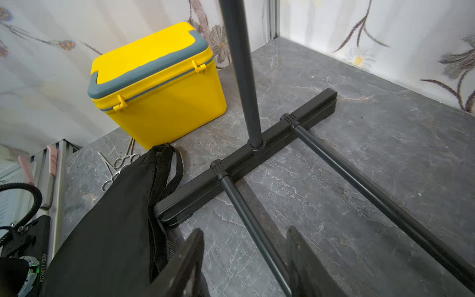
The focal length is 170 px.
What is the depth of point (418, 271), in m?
0.199
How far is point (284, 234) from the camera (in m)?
0.244
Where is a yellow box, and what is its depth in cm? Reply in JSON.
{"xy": [155, 86], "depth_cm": 28.9}
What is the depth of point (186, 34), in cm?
32.8
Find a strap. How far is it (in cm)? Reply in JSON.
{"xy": [162, 190], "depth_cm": 30.8}
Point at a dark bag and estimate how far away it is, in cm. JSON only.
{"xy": [119, 246], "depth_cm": 25.3}
